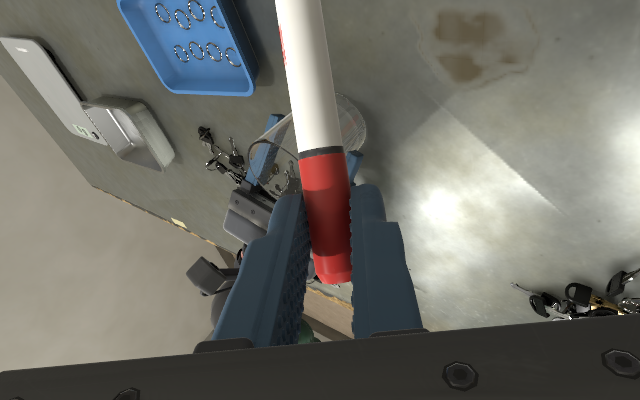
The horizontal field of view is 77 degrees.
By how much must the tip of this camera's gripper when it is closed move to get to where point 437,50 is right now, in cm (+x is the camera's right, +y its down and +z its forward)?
(8.2, -11.4, 14.1)

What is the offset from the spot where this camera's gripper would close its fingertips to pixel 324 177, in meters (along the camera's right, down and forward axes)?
(-0.003, -0.013, -0.010)

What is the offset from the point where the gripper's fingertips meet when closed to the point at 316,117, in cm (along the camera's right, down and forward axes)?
(-0.5, -3.4, -1.0)

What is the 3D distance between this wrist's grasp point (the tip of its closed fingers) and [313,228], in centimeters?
1.1

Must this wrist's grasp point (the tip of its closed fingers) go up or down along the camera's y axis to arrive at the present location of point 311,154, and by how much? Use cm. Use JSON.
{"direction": "up", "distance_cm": 2.1}

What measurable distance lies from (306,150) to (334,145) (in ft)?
0.03

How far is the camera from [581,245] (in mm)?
338

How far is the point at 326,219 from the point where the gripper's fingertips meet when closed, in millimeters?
10

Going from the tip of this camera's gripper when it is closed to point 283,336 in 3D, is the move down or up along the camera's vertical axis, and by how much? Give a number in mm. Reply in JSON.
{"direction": "down", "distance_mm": 28}

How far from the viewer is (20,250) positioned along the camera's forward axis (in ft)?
6.88

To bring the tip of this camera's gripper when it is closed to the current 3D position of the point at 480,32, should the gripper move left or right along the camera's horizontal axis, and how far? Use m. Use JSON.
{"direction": "right", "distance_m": 0.103}

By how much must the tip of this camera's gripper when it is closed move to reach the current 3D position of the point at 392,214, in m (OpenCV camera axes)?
(0.079, 0.012, 0.304)

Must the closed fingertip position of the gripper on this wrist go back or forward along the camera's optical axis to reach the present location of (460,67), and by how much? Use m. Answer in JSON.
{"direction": "forward", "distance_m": 0.139}

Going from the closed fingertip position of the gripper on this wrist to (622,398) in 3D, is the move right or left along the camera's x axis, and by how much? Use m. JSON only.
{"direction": "right", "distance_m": 0.032}

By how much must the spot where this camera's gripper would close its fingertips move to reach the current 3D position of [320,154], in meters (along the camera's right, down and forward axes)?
(-0.004, -0.021, -0.010)

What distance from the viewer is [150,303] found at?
2.87m

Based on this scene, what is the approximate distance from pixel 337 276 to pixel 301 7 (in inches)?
3.81

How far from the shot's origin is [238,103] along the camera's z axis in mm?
482

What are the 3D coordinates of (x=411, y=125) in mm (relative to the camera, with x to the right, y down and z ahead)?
(81, -66, 354)
